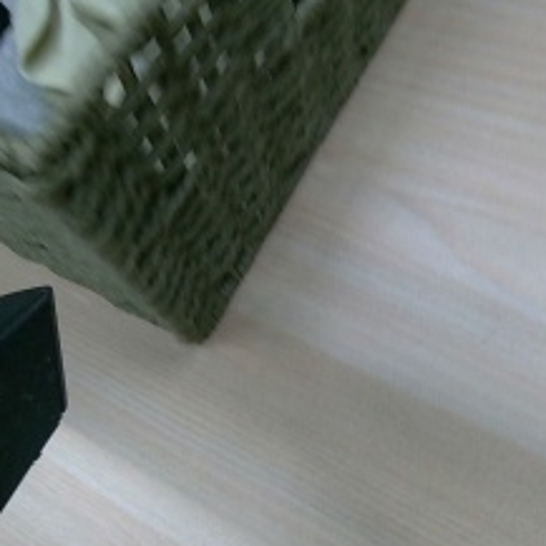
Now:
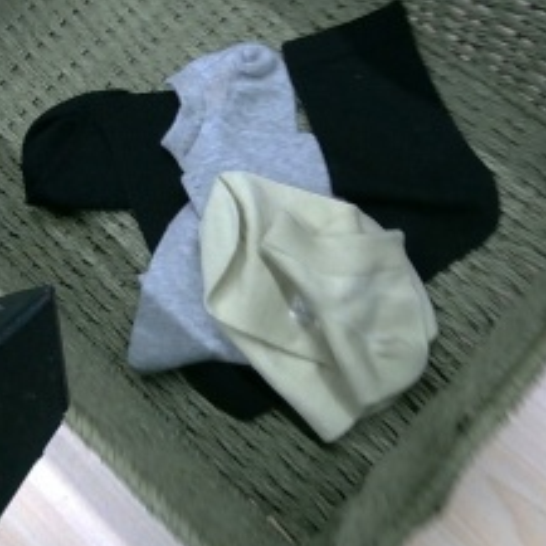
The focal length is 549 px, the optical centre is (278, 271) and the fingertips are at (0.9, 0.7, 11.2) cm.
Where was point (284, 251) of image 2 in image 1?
out of view
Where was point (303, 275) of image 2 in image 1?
[115, 9]
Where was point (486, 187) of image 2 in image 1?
out of view
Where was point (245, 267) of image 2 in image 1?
[63, 35]
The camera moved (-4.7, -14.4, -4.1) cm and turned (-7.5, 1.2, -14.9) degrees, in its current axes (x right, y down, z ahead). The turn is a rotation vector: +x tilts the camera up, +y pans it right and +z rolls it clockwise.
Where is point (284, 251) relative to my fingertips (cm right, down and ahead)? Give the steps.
In image 1: out of view, so can't triangulate
Depth by eye ≈ 23.9 cm
Right of the camera = (x − centre x) × depth / focal length = (284 − 278) × 23.9 / 549 = 0.3 cm
Down from the camera = (y − centre y) × depth / focal length = (251 − 271) × 23.9 / 549 = -0.9 cm
From the fingertips = (right, down, depth) − fingertips = (0.3, -0.9, 23.9) − (0.9, 0.7, 11.2) = (-0.6, -1.6, 12.7) cm
Between the fingers? no
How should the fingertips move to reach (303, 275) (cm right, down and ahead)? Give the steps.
In image 1: (115, 9)
Lens distortion: small
Without the rotation = (115, 9) rotated by (7.5, -1.2, 14.9) degrees = (178, -126)
Disparity in y = -126 − 275 = -401 px
Pixels from centre = -126 − 271 = -397 px
Depth = (focal length × move down − pixels from centre × move ahead) / disparity = (549 × (-14.4) − (-397) × (-4.1)) / (-401) = (-7905.6 − 1627.7) / (-401) = -9533.3 / (-401) = 23.8 cm
Right of the camera = (x − centre x) × depth / focal length = (303 − 278) × 23.8 / 549 = 1.1 cm
Down from the camera = (y − centre y) × depth / focal length = (275 − 271) × 23.8 / 549 = 0.2 cm
From the fingertips = (right, down, depth) − fingertips = (1.1, 0.2, 23.8) − (0.9, 0.7, 11.2) = (0.2, -0.5, 12.6) cm
Between the fingers? no
